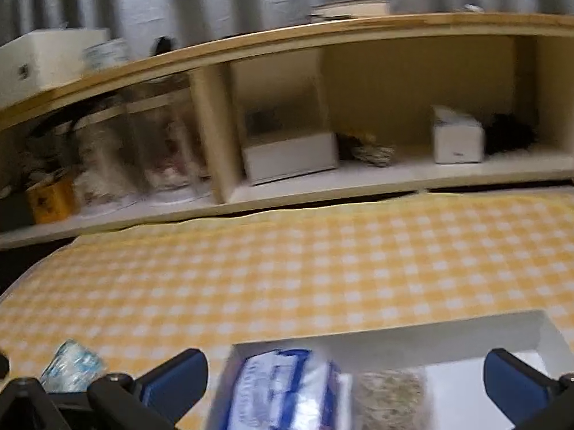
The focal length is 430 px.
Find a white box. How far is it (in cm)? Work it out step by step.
Position in the image: (306, 154)
Edges: (245, 165), (336, 147)
Size in pixels = sqrt((336 - 245)^2 + (165 - 147)^2) = 93 px
Physical size ≈ 17.9 cm
Depth = focal length * physical size / size in pixels = 430 * 17.9 / 93 = 82.8 cm
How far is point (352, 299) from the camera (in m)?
0.519
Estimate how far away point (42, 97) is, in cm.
61.2
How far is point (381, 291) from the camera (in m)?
0.524
